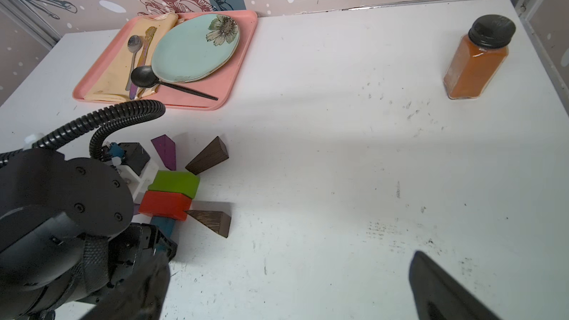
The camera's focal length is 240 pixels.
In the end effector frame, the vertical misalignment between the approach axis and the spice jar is 0.030 meters up.
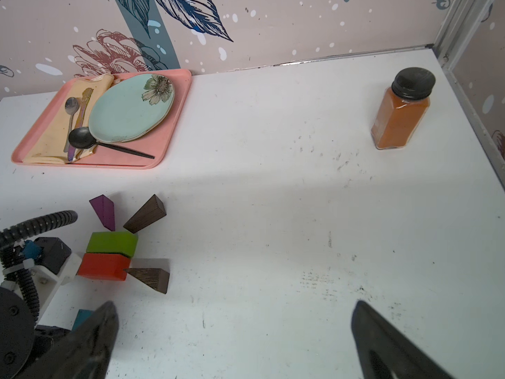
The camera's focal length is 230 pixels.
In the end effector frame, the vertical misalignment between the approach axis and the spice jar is 0.036 meters up.
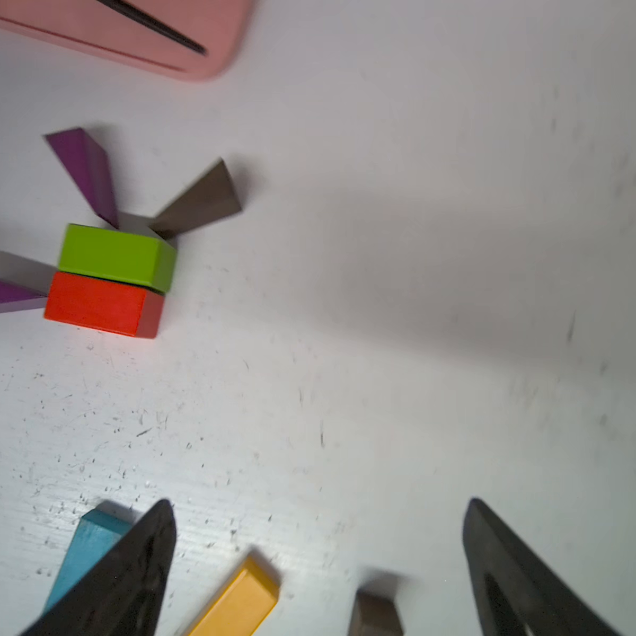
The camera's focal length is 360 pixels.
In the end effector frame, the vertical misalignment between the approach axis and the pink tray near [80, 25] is 0.151 meters up.
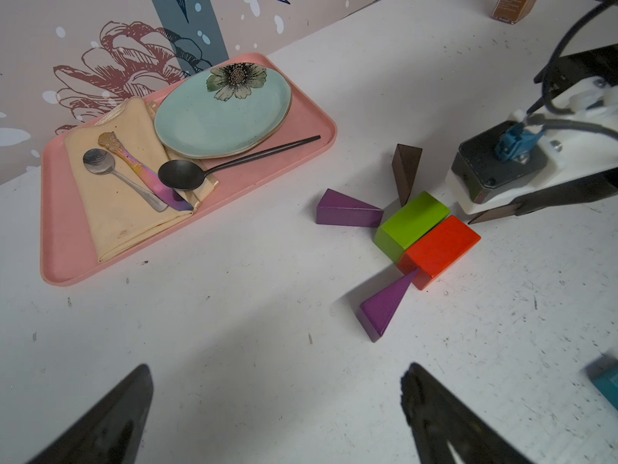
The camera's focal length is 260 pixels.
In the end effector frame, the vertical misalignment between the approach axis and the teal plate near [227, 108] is 0.059 meters up.
